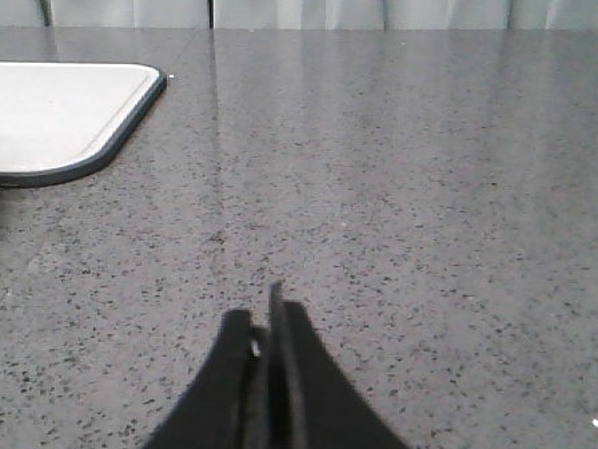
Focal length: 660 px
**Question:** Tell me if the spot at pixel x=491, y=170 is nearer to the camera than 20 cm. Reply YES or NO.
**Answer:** NO

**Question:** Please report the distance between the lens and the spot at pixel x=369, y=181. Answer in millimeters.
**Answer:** 389 mm

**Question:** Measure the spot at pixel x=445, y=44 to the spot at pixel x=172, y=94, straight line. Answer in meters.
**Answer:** 0.308 m

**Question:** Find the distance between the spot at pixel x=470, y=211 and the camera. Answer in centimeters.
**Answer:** 35.8 cm

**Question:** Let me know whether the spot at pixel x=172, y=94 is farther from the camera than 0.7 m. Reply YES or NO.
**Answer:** NO

